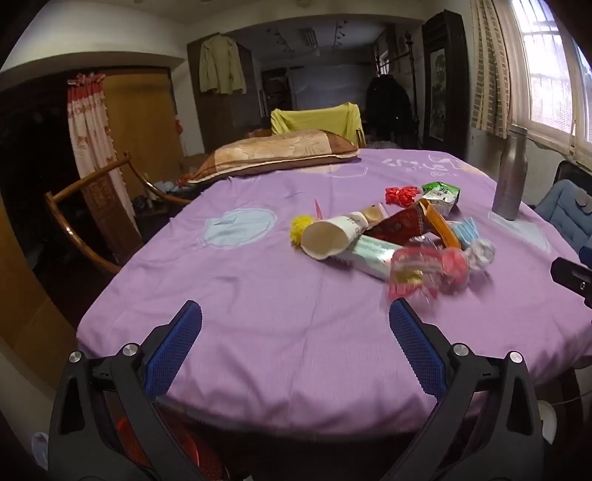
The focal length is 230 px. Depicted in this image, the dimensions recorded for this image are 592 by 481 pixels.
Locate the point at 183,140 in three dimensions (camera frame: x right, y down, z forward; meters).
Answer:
(-1.261, -1.090, 2.171)

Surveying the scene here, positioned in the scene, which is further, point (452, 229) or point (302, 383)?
point (452, 229)

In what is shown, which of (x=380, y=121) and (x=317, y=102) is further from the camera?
(x=317, y=102)

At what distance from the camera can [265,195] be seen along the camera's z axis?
22.37 inches

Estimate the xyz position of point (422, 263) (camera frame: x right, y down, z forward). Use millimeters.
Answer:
(126, 26, 203)

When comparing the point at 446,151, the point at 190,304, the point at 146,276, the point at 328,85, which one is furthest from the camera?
the point at 328,85

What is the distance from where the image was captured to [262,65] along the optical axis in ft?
11.519

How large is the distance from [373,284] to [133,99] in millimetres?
2346

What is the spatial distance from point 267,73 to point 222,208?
4489mm

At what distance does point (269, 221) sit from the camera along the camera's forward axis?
43.8cm

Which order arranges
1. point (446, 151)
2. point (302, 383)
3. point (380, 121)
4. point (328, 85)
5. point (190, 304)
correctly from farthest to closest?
point (328, 85) > point (380, 121) > point (446, 151) > point (302, 383) > point (190, 304)

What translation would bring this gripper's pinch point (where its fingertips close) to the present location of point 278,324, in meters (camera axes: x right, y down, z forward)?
(-0.019, 0.058, 0.100)

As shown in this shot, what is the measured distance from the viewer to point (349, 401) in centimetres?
14.3

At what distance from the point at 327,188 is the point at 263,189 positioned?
0.178 meters

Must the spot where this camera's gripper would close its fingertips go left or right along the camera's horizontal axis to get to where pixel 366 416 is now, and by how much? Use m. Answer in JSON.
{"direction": "right", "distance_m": 0.054}

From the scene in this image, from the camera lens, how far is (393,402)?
0.133 m

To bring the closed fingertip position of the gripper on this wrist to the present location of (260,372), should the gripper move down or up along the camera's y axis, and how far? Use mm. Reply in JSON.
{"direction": "down", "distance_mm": 88}

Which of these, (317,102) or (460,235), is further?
(317,102)

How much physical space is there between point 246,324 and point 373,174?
1.684 feet

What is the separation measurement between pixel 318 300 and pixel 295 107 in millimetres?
4619

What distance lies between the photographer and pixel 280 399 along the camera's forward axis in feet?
0.506

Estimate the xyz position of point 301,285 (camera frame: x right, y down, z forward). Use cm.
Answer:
(0.6, 5.8, 27.7)

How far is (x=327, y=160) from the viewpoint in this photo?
695 mm

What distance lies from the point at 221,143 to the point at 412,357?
2.503m

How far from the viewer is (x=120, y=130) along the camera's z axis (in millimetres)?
1317

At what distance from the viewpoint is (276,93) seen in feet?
12.830

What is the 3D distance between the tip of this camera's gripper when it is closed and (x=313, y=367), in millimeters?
95
